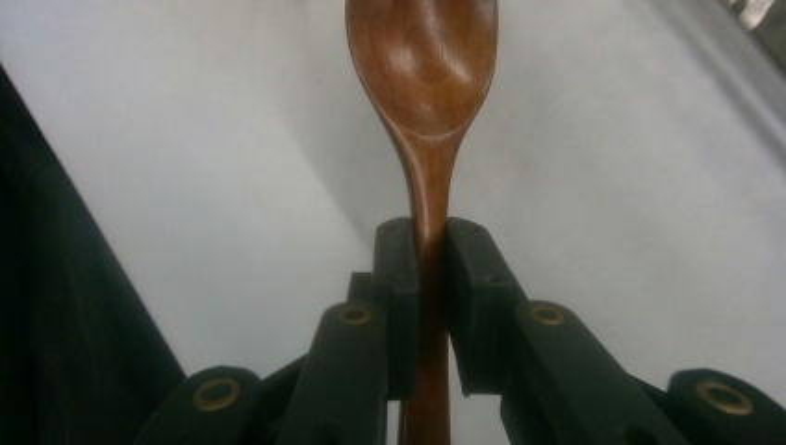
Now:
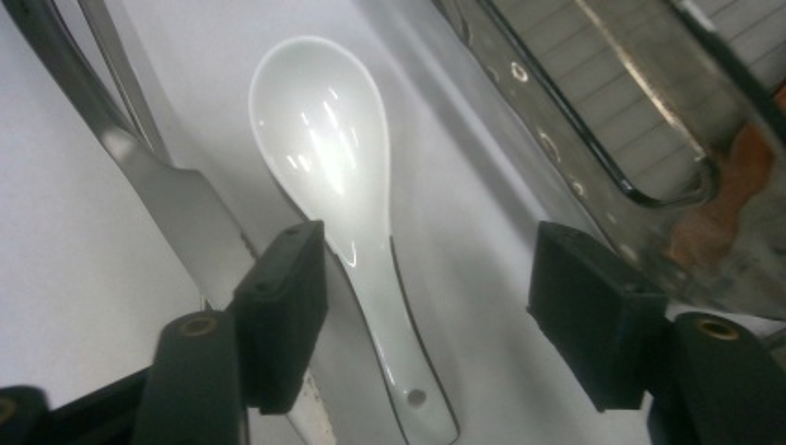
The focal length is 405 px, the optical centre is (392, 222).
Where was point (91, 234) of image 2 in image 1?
out of view
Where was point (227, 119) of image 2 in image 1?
out of view
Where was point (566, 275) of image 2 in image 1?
on the gripper
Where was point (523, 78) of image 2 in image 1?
out of view
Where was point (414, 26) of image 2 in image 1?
out of view
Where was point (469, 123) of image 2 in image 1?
out of view
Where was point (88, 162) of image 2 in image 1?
out of view
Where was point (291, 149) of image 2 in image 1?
out of view
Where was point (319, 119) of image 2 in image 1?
out of view
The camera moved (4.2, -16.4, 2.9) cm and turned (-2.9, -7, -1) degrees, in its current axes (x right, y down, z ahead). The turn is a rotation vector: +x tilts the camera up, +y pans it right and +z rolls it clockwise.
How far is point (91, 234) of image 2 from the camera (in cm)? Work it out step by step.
Match in image 1: out of view, so can't triangulate
Depth ~ 14.8 cm
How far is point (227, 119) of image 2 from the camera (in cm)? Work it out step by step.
Match in image 1: out of view, so can't triangulate
Depth ~ 14.9 cm
